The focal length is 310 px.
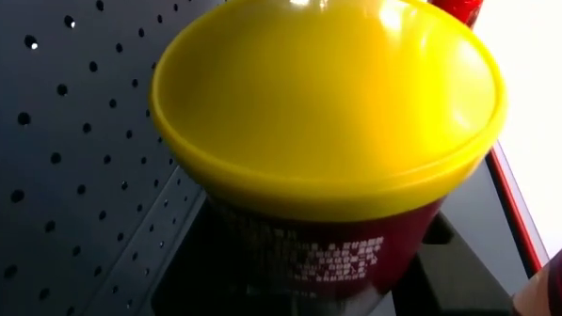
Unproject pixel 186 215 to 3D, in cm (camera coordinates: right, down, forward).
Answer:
(-9.2, 5.7, 30.4)

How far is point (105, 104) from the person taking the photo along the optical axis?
213 mm

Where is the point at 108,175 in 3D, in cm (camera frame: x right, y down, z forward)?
(-12.0, 1.2, 21.6)

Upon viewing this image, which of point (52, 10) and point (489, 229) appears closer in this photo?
point (52, 10)

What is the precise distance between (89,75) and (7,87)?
0.164 ft

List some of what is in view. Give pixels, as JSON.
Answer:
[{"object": "maroon can", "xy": [318, 258]}]

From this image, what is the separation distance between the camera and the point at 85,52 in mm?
199

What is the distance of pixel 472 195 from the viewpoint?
11.20 inches

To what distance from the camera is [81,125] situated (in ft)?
0.644

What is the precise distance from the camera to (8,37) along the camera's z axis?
0.159 m

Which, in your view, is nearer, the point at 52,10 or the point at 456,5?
the point at 52,10

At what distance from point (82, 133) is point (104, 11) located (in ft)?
0.282

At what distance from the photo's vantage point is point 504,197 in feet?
0.906

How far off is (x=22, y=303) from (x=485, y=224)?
0.328 metres

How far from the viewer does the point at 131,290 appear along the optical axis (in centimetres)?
23.7

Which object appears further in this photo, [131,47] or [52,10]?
[131,47]

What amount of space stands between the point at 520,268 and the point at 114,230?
0.998 feet

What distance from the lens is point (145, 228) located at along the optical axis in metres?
0.251
